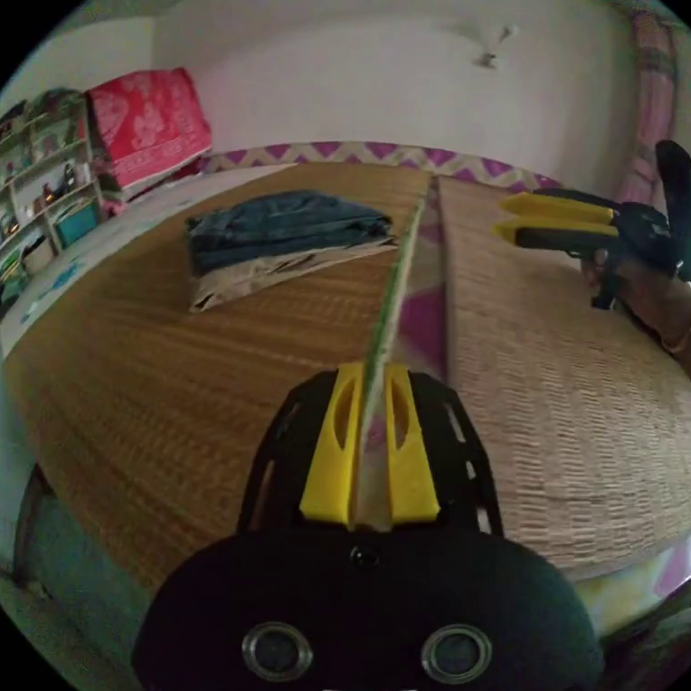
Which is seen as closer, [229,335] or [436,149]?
[229,335]

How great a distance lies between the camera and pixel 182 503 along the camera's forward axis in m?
0.20

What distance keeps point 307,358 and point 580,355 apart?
42.9cm

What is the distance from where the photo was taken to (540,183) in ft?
4.11

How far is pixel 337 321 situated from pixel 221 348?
0.17m

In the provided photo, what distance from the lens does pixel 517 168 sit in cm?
126.0

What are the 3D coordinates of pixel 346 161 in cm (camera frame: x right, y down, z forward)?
(-2.5, -129.1, 155.8)

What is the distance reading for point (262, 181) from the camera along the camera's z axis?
47.01 inches

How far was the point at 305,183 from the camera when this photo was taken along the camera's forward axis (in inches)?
41.45

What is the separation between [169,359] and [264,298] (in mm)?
175

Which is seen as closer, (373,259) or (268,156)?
(373,259)

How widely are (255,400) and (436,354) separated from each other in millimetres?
236

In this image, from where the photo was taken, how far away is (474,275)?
0.46 m

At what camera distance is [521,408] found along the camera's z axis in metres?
0.26

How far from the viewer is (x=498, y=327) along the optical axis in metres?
0.35

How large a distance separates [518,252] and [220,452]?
77.2 cm

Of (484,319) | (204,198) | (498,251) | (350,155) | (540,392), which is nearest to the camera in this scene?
(540,392)

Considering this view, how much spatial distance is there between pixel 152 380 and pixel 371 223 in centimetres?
45.4

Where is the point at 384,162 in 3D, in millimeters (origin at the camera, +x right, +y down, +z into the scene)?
(233, -1263, 1509)

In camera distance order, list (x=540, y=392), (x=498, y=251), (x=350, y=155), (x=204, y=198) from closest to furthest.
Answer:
1. (x=540, y=392)
2. (x=498, y=251)
3. (x=204, y=198)
4. (x=350, y=155)

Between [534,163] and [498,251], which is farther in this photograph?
[534,163]

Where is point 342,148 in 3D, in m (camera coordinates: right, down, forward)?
(-0.061, -1.368, 1.506)

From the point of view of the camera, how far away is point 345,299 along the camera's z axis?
0.39m
